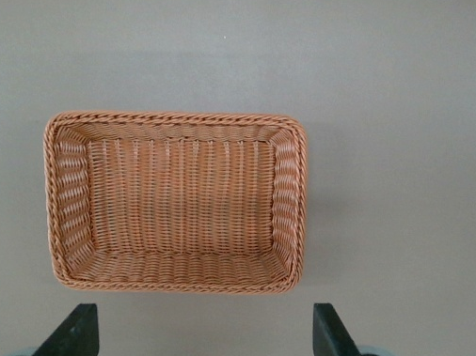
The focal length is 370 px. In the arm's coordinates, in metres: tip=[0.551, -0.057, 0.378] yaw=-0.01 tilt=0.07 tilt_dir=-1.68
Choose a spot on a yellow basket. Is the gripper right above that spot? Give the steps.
Yellow basket: pixel (166, 202)
Spot straight below the gripper: (224, 176)
Offset right in the picture ~ -0.085 m
Offset up in the picture ~ -0.037 m
Picture right, in the arm's axes = (cos(yaw), sin(yaw)) = (cos(-0.01), sin(-0.01)) = (1.000, -0.010)
Picture up, in the arm's axes = (-sin(yaw), cos(yaw)) = (0.010, 1.000)
Move = offset right * picture right + offset up * picture up = -0.085 * (1.000, -0.010) + (-0.037) * (0.010, 1.000) = (-0.085, -0.036) m
Target = tip + move = (0.551, -0.057) + (-0.085, -0.036) = (0.466, -0.093) m
Length of the move = sqrt((-0.085)**2 + (-0.036)**2) = 0.092 m
Lined up (within 0.02 m)? 0.092 >= 0.02, so no
